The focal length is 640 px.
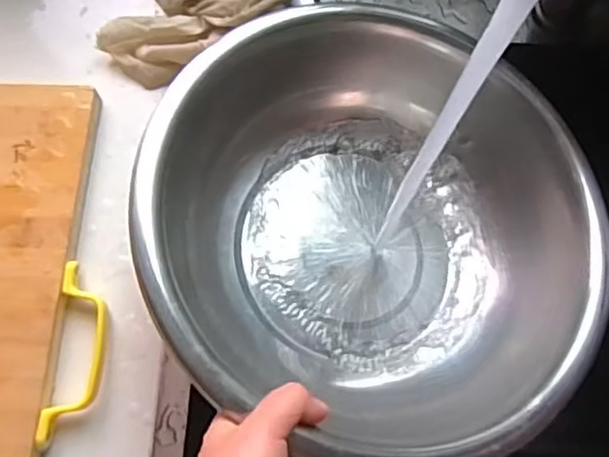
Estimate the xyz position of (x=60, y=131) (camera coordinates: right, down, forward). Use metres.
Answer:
(-0.196, -0.081, 0.526)

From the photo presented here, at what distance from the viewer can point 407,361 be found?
521 millimetres

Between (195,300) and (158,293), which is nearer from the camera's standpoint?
(158,293)

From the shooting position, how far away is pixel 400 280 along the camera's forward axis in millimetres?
550

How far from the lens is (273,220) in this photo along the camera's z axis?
1.777 feet

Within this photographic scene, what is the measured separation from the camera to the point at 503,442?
399mm

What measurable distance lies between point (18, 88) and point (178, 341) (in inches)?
11.39

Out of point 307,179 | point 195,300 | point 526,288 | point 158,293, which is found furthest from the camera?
point 307,179

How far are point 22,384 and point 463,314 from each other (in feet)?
1.093

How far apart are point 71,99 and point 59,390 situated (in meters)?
0.225

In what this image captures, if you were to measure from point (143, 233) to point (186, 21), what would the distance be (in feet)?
0.727

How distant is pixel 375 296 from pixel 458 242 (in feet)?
0.294

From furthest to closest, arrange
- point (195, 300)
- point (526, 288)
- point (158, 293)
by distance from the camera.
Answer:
point (526, 288), point (195, 300), point (158, 293)

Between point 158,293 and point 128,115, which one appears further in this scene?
point 128,115

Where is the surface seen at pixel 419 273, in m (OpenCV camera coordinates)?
(0.098, 0.035, 0.555)

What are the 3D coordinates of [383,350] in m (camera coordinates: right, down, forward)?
(0.063, 0.091, 0.524)

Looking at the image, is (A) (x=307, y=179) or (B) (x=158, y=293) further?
(A) (x=307, y=179)

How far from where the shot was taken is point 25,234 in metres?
0.509

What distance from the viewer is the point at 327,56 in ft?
1.577

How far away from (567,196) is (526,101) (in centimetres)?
8.3

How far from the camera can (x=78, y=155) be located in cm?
52.1

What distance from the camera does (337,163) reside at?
1.895ft

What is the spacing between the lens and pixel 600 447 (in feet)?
1.994
